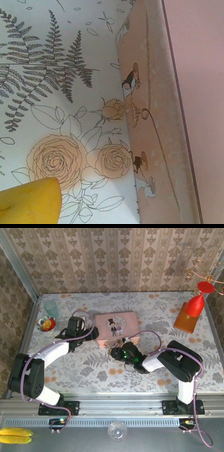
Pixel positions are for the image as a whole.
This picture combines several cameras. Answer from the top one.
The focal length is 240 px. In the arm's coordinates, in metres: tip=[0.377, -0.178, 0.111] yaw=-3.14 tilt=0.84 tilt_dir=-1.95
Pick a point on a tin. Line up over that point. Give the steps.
Tin: at (219, 105)
Where the gripper would land: (98, 183)
Offset right in the image ≈ 0.043 m
Offset up in the image ≈ 0.039 m
Image right, in the arm's axes = (cos(yaw), sin(yaw)) = (cos(-3.14), sin(-3.14)) = (-1.000, -0.002)
Image up, in the arm's axes = (-sin(yaw), cos(yaw)) = (0.002, -1.000)
Move = offset right × image right + offset up × image up = 0.043 × (-1.000, -0.002) + 0.039 × (0.002, -1.000) = (-0.043, -0.039) m
New position = tip + move = (0.377, -0.178) + (-0.043, -0.039) = (0.334, -0.217) m
Length of the move = √((-0.043)² + (-0.039)²) = 0.058 m
Lined up before moving (within 0.02 m)? 0.058 ≥ 0.02, so no
